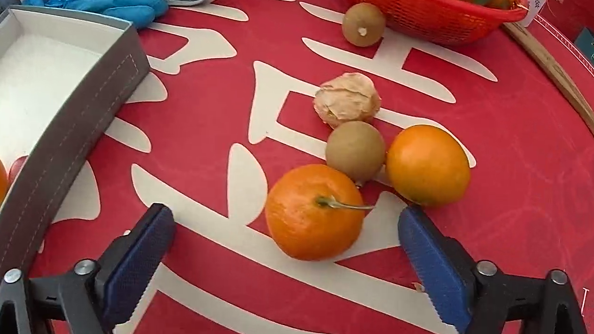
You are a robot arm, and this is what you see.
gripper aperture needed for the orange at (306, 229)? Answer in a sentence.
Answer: The estimated width of the orange at (306, 229) is 0.033 metres.
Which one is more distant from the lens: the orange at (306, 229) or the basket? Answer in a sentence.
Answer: Checking the orange at (306, 229) against the basket, the farther from the camera turns out to be the basket.
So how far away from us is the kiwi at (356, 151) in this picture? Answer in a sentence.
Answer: The camera is separated from the kiwi at (356, 151) by 0.107 metres.
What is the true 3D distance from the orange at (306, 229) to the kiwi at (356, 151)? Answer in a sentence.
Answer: The orange at (306, 229) and the kiwi at (356, 151) are 0.037 metres apart.
